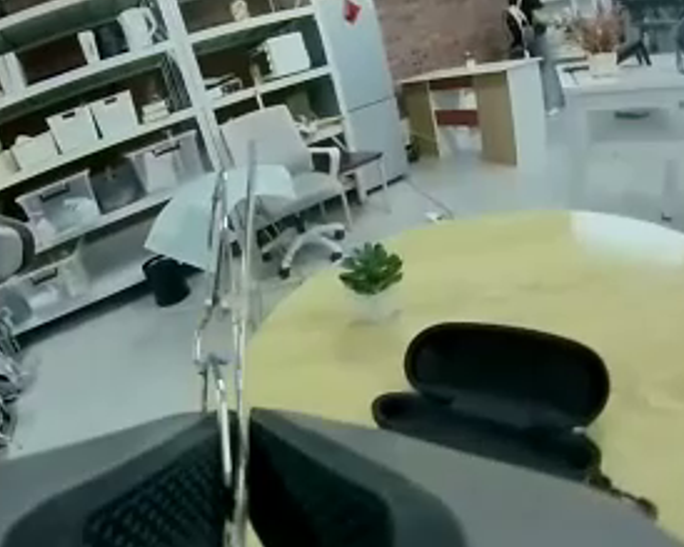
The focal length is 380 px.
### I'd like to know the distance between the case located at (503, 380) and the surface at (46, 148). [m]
~2.26 m.

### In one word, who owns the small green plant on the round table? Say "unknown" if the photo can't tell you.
Unknown

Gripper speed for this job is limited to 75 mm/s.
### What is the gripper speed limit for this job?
75 mm/s

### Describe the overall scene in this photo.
A gripper reaches over a round, yellowish table in an indoor room. A small potted plant and a black case sit on the table. Behind it are white shelves holding bins, an office chair and other furniture.

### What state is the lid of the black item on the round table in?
Open

